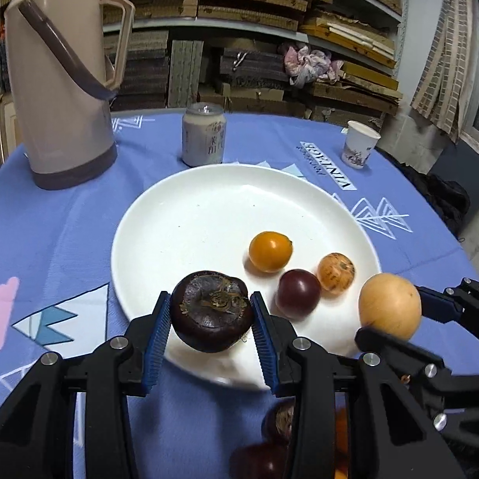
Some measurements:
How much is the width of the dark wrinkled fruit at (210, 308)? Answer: ~3.7 cm.
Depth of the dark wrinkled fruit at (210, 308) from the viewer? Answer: ~10.3 cm.
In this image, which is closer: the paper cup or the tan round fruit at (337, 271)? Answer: The tan round fruit.
